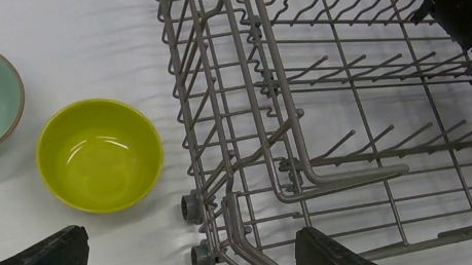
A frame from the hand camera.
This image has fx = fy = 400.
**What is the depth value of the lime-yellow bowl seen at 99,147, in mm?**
411 mm

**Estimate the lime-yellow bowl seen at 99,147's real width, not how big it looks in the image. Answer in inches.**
4.5 in

